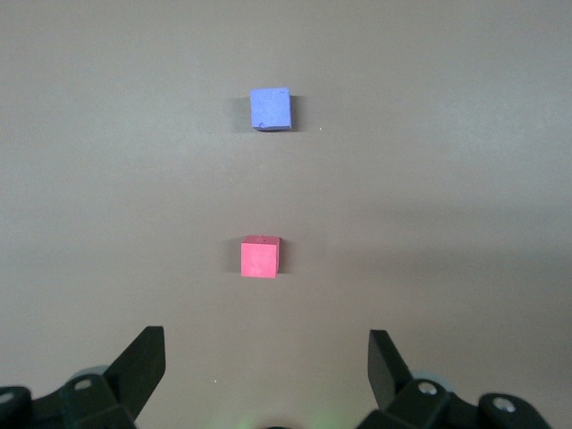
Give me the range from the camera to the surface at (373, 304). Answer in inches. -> 25.4 in
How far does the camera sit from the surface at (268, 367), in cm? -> 67.7 cm
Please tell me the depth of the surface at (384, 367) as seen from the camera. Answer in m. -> 0.124 m
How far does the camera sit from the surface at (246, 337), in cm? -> 66.9 cm
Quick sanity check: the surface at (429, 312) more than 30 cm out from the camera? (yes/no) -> yes
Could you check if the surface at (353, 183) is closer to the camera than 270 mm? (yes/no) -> no
